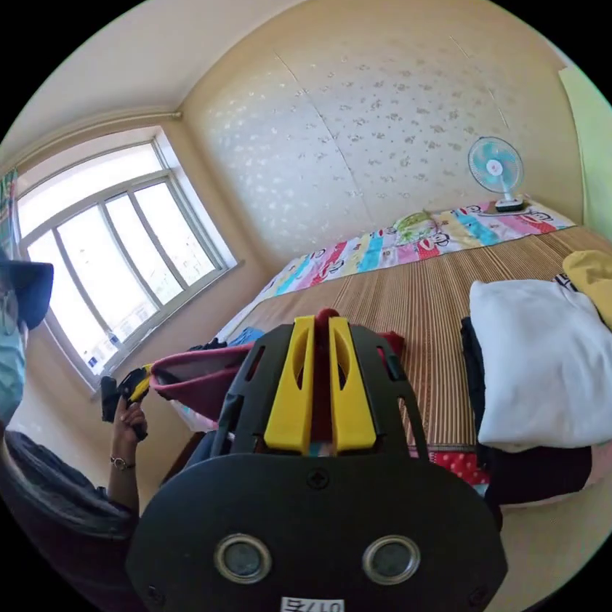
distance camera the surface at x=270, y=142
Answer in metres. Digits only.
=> 1.69
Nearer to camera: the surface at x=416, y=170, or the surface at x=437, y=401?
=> surface at x=437, y=401
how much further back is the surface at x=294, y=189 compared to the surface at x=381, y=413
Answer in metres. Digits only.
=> 1.83
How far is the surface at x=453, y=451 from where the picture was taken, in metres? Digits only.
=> 0.24
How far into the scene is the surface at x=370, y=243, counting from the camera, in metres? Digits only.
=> 1.56
